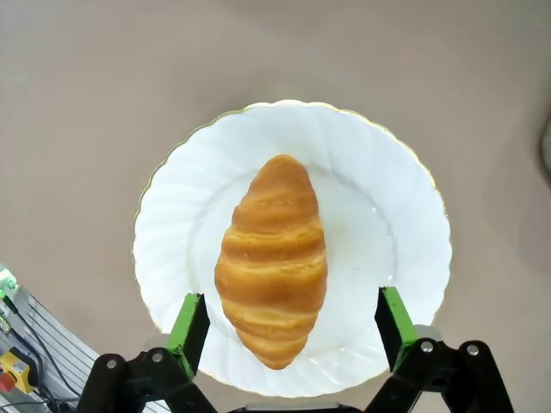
To fit around the bread at pixel (x=270, y=257), the fingers should spread 6.4 centimetres.
In this image, the depth of the bread at pixel (x=270, y=257) is roughly 16.7 centimetres.
The image puts the plate at pixel (x=393, y=194) at a depth of 18.5 centimetres.
